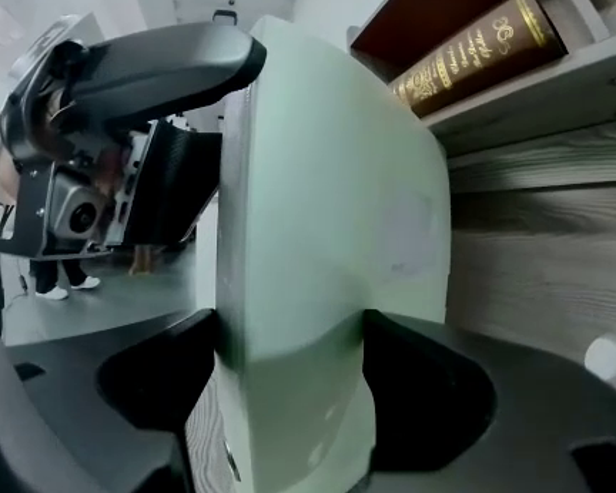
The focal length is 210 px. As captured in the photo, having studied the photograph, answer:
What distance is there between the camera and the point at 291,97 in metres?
0.066

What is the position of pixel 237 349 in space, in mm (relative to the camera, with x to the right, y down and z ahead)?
(-23, 35, 68)

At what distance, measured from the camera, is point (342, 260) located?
87 millimetres

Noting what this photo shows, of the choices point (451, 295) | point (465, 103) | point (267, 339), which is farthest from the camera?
point (451, 295)

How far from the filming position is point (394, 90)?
17.5cm

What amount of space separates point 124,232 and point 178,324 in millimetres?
93

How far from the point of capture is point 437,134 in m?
0.192

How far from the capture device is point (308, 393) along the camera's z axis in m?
0.081

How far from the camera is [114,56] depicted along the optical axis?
0.131ft

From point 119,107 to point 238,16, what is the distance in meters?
2.511

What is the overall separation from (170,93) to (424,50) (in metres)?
0.437

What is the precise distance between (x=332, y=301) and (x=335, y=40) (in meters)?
0.946

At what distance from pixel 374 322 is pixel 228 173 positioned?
0.081m

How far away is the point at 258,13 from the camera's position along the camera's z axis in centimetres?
128.6

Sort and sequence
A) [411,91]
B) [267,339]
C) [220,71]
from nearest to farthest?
1. [220,71]
2. [267,339]
3. [411,91]

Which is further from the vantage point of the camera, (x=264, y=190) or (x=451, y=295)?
(x=451, y=295)

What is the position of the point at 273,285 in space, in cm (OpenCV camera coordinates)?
(-1.1, 1.3, 6.9)

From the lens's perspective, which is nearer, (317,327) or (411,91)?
(317,327)

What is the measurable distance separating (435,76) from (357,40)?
0.809 feet

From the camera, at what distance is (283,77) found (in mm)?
63

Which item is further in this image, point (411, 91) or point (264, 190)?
point (411, 91)

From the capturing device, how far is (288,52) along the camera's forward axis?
0.063 metres

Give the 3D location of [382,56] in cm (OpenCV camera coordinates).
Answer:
(14.8, -33.8, 29.4)
